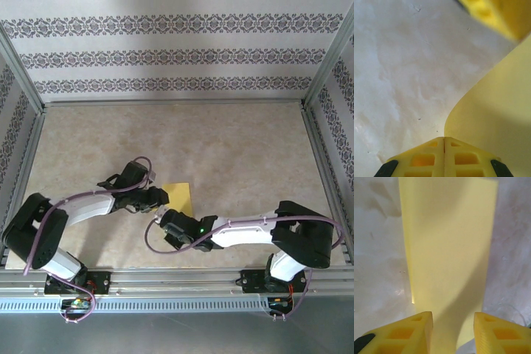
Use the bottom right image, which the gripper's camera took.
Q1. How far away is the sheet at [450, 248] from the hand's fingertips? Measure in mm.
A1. 68 millimeters.

